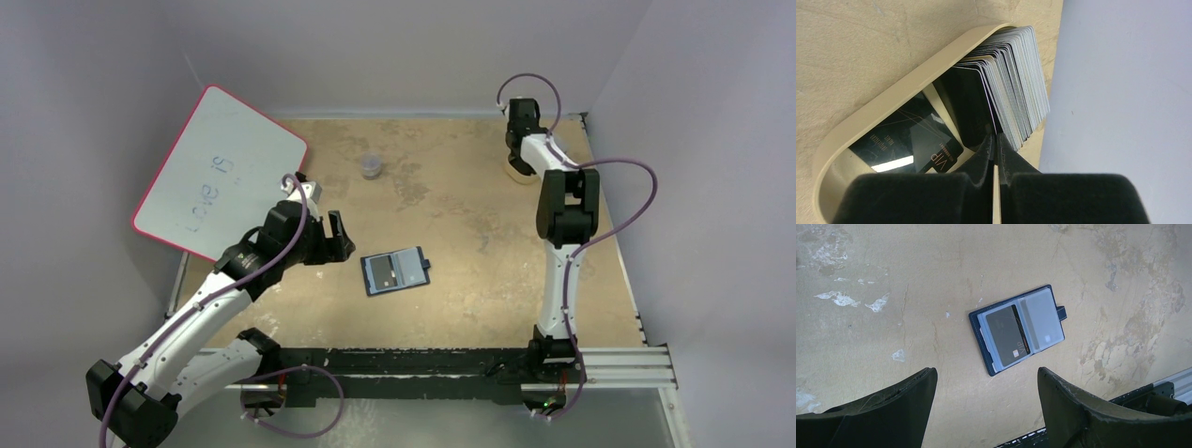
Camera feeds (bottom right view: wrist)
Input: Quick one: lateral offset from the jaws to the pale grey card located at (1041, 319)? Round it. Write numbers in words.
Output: right eight centimetres
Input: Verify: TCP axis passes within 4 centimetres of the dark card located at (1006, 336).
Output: no
